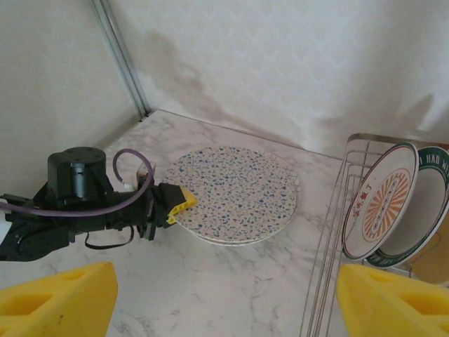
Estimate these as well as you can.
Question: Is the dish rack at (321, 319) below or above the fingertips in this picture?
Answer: below

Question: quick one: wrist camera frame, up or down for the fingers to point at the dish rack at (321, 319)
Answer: down

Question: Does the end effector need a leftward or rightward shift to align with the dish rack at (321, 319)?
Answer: right

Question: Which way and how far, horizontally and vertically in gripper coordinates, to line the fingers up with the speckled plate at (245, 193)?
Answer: 0.036 meters right, 0.186 meters down

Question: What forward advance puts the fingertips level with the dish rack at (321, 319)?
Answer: 0.194 meters

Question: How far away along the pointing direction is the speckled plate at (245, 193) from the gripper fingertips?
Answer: 0.390 meters

